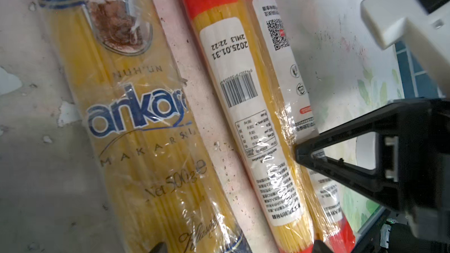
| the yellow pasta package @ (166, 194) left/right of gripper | left |
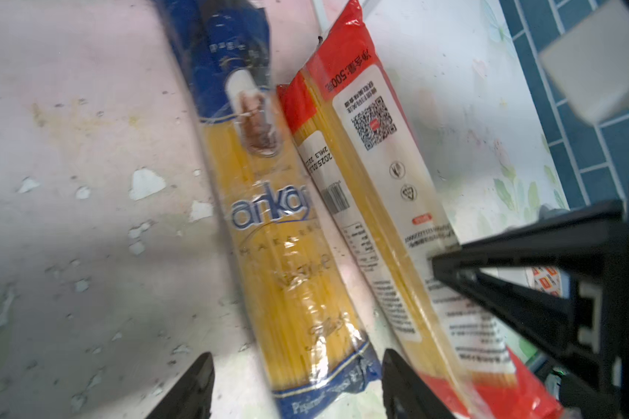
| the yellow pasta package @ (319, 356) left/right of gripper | right |
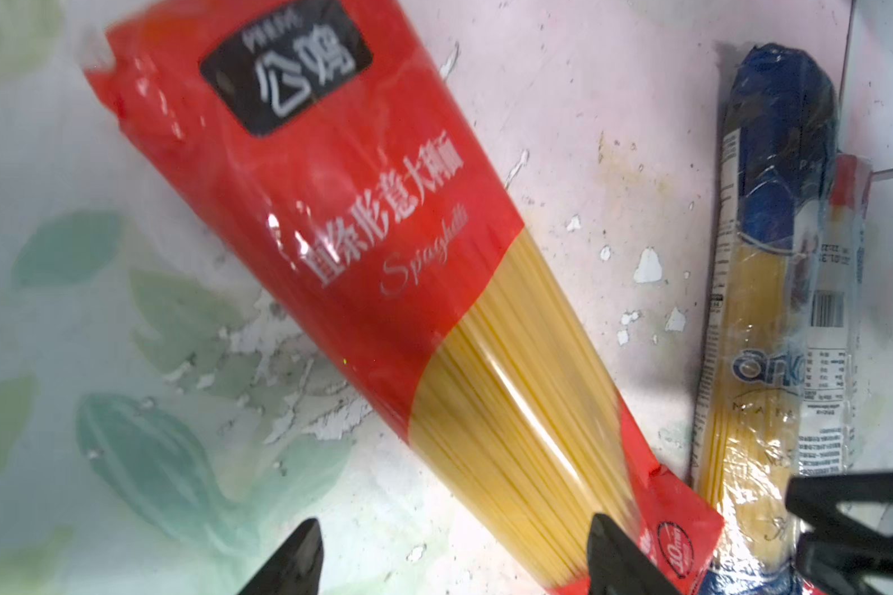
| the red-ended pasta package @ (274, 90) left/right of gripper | left |
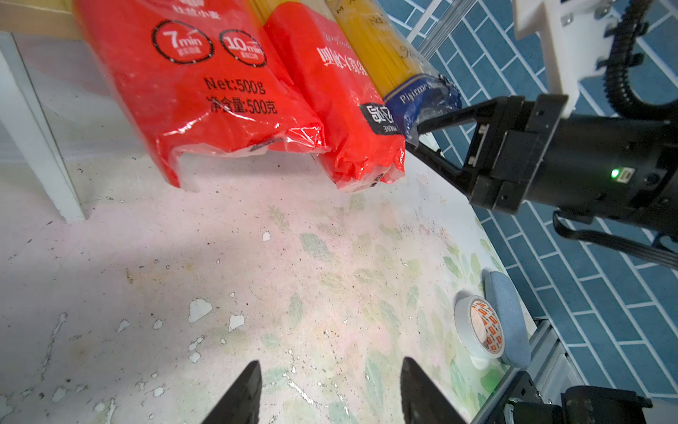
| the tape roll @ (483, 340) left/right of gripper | right |
